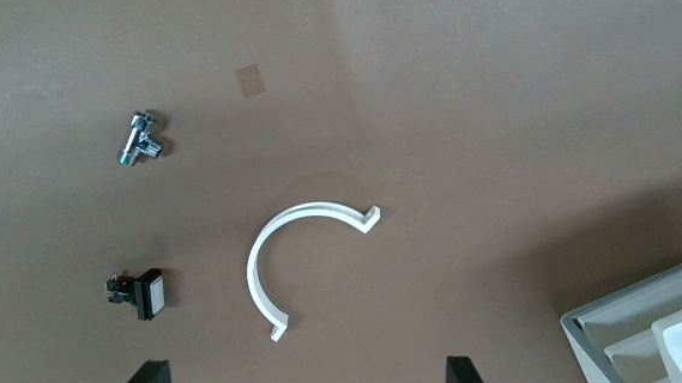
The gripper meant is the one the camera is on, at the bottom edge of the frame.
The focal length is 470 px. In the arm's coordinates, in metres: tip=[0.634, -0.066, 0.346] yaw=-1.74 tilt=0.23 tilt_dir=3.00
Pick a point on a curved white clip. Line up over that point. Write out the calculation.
Curved white clip: pixel (338, 211)
Going straight down, the gripper lands at: (327, 148)
Gap right in the image ≈ 0.010 m
Gap up in the image ≈ -0.067 m
Image right, in the arm's axes = (cos(yaw), sin(yaw)) = (cos(-1.74), sin(-1.74)) = (-0.168, -0.986)
Image up, in the arm's axes = (-sin(yaw), cos(yaw)) = (0.986, -0.168)
Move = gap right · image right + gap up · image up = 0.010 · (-0.168, -0.986) + (-0.067) · (0.986, -0.168) = (-0.068, 0.001) m
Goal = tip + move = (0.634, -0.066) + (-0.068, 0.001) = (0.566, -0.065) m
Length of the move = √((-0.068)² + 0.001²) = 0.068 m
Lined up already (within 0.02 m)? 0.068 ≥ 0.02, so no
